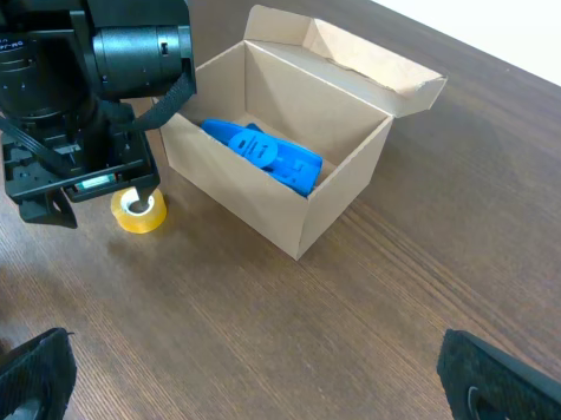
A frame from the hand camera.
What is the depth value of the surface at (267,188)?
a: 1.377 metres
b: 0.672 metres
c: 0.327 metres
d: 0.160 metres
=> c
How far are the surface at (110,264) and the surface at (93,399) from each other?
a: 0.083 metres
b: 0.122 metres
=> b
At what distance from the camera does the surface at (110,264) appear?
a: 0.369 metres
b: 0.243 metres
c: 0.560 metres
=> a
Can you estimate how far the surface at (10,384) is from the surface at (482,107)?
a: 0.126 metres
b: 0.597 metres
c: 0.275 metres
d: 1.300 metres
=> b
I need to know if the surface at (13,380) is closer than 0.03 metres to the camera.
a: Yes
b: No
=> b
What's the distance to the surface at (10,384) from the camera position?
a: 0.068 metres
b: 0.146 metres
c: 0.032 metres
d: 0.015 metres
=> a
